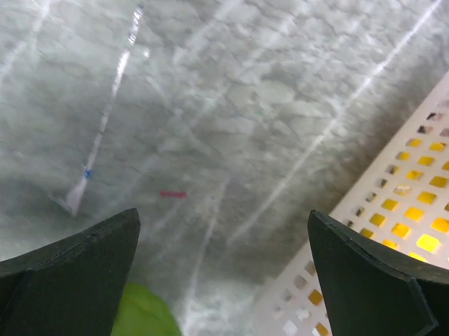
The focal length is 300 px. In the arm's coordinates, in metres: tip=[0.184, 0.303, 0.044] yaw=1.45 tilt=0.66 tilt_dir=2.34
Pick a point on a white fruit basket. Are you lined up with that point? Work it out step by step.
White fruit basket: pixel (408, 202)
Spot straight below the gripper: (199, 192)
Error right in the picture ~ 0.122 m
Error up in the picture ~ -0.010 m
Picture right, in the arm's axes = (cos(yaw), sin(yaw)) = (cos(1.45), sin(1.45)) = (0.121, 0.993)
Picture up, in the arm's axes = (-sin(yaw), cos(yaw)) = (-0.993, 0.121)
Move = error right * picture right + error up * picture up = 0.122 * (0.121, 0.993) + (-0.010) * (-0.993, 0.121) = (0.025, 0.120) m
New position = tip + move = (0.184, 0.303) + (0.025, 0.120) = (0.209, 0.423) m
Distance to move = sqrt(0.025**2 + 0.120**2) = 0.123 m
Lined up (within 0.02 m)? 0.123 >= 0.02, so no
